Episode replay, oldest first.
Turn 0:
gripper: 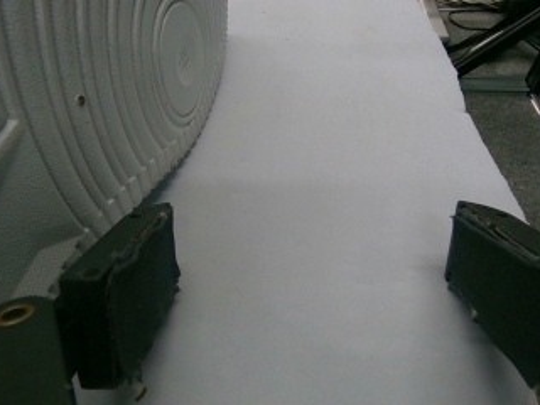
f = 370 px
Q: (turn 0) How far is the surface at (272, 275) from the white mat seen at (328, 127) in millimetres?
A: Approx. 67 mm.
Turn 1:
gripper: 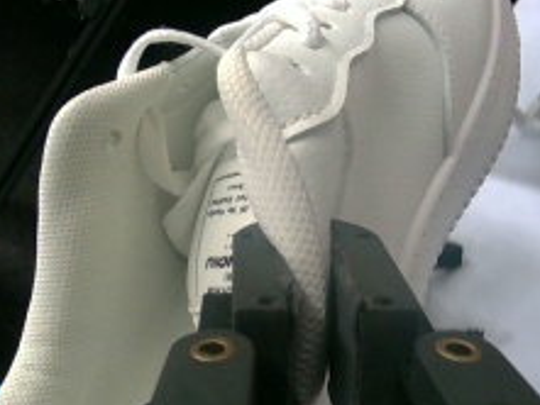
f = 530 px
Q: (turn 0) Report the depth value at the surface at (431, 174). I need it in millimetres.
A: Approx. 125 mm.
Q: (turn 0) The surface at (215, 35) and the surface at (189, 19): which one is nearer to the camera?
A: The surface at (189, 19).
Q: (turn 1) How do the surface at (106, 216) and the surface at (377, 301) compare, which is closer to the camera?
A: The surface at (377, 301).
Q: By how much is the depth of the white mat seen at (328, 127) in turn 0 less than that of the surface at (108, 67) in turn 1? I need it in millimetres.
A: 1006 mm.
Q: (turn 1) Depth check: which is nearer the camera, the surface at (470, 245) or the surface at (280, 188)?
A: The surface at (280, 188).
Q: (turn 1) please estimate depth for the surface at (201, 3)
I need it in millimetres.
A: Approx. 1173 mm.
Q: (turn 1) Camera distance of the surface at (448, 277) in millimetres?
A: Approx. 435 mm.
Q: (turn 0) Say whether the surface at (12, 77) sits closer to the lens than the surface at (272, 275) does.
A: Yes.
